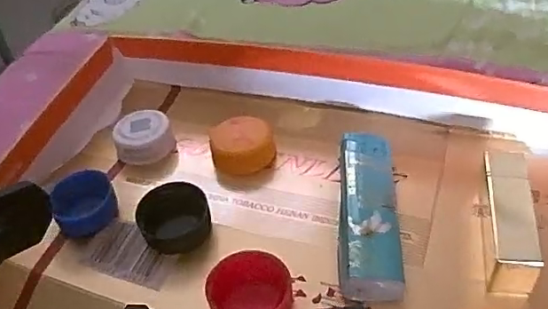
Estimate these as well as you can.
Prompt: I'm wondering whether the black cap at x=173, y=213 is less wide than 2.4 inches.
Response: yep

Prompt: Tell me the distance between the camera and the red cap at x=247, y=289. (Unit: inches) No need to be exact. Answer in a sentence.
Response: Looking through the camera, the red cap at x=247, y=289 is about 8 inches away.

